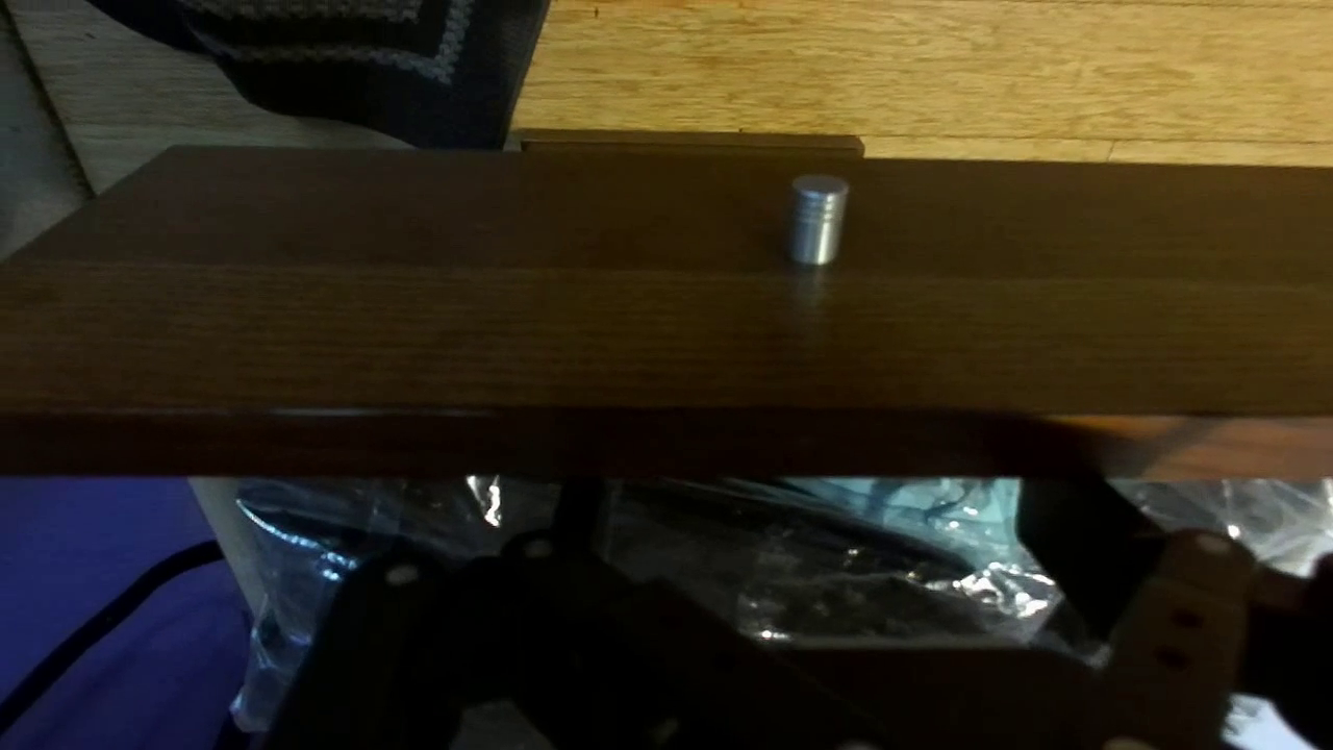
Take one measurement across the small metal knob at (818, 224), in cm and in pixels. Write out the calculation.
Real size ≈ 2.0 cm
Opposite edges: (816, 265), (821, 175)
Apparent size = √((821 - 816)² + (265 - 175)²) = 90 px
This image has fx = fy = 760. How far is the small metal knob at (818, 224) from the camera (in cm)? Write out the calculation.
Distance from the camera = focal length × real size / apparent size = 760 × 2.0 / 90 = 16.9 cm
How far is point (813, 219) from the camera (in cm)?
16.5
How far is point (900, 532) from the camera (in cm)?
18.6
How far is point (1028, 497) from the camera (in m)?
0.157
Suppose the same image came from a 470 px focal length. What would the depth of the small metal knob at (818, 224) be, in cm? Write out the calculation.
Distance from the camera = focal length × real size / apparent size = 470 × 2.0 / 90 = 10.4 cm
